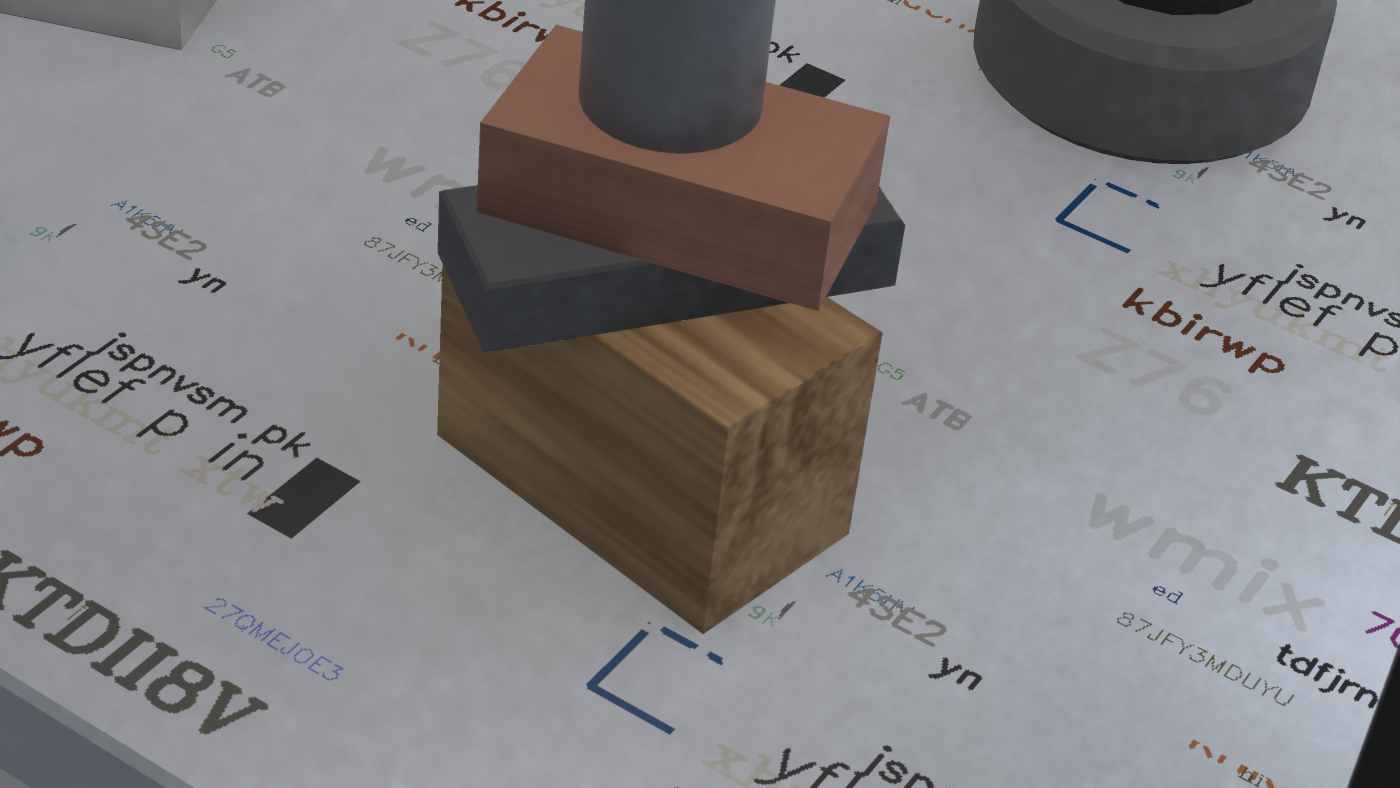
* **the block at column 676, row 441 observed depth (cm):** 52.3
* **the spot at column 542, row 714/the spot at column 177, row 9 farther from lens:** spot at column 177, row 9
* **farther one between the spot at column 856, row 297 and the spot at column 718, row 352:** spot at column 856, row 297
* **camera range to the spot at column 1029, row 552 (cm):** 57.2
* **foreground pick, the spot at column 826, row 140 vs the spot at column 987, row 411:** spot at column 826, row 140
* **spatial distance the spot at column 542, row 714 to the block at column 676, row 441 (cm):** 5.9
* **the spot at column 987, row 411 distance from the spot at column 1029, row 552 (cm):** 4.5
